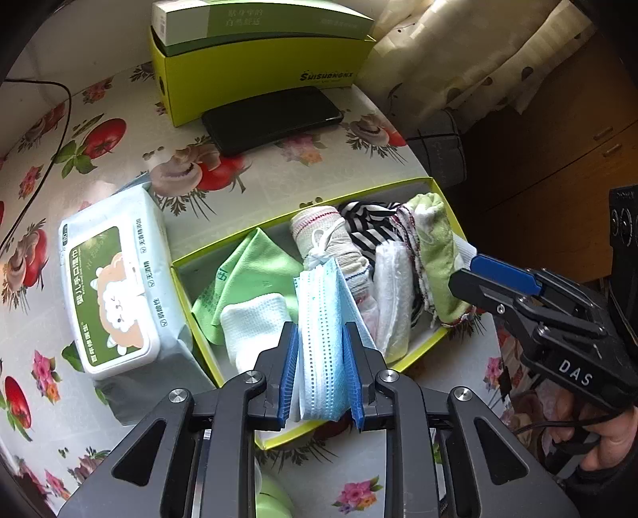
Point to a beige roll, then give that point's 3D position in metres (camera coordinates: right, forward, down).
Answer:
(339,243), at (0.016, 0.180, -0.018)

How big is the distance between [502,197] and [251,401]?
0.975m

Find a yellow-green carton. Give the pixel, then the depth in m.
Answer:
(255, 60), 0.185 m

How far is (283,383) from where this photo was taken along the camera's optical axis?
0.258ft

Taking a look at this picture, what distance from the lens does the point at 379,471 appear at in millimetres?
188

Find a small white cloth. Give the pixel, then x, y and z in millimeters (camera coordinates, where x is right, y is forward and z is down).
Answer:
[255,323], at (-39, 148, 35)

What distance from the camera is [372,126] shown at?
0.296 m

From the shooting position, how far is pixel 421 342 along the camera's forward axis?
0.215 m

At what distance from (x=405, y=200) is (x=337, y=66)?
0.694 ft

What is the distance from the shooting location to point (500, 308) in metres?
0.105

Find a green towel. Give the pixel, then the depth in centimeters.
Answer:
(435, 255), 17.6 centimeters

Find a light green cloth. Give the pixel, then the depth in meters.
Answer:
[255,271], 0.174 meters

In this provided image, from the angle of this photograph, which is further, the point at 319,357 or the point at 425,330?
the point at 425,330

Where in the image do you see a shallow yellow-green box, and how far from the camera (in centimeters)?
[223,249], 17.1 centimeters

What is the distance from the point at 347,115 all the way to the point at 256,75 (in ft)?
0.451

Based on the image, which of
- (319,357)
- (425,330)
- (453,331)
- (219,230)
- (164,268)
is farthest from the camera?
(453,331)

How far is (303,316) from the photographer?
0.125 metres

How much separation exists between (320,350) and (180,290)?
0.355 feet

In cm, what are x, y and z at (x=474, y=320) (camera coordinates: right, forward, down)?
(20.6, 26.9, 7.0)

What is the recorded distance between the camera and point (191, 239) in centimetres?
19.2

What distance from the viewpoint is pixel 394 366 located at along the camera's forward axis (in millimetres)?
194

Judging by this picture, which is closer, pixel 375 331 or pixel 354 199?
pixel 375 331

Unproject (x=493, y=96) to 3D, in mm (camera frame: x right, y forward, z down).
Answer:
(524, 448, -509)
